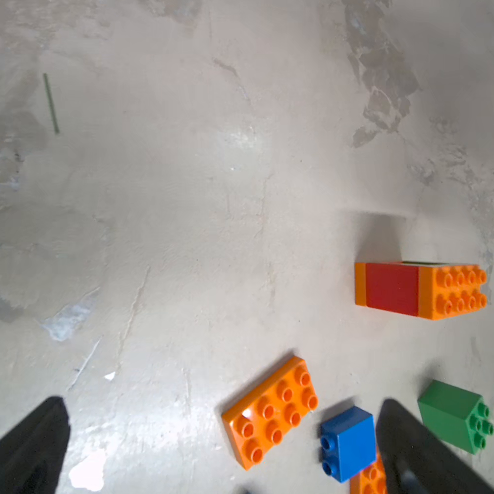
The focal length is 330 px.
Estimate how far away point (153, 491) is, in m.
0.170
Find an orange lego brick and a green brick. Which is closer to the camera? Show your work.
Orange lego brick: pixel (258, 421), depth ≈ 19.2 cm
Green brick: pixel (454, 411), depth ≈ 26.8 cm
Comparison: 19.2 < 26.8
Closer: orange lego brick
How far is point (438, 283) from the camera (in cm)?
21.1
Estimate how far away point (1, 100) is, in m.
0.145
